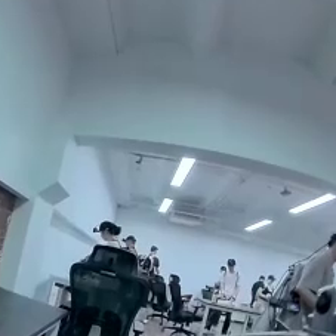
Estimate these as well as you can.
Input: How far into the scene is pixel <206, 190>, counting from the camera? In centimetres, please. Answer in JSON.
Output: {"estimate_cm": 510.6}
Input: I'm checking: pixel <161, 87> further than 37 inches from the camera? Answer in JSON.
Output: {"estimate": true}
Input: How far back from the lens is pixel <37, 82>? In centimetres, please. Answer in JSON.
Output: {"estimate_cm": 161.2}
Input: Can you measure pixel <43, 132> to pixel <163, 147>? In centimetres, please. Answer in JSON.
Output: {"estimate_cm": 106.9}
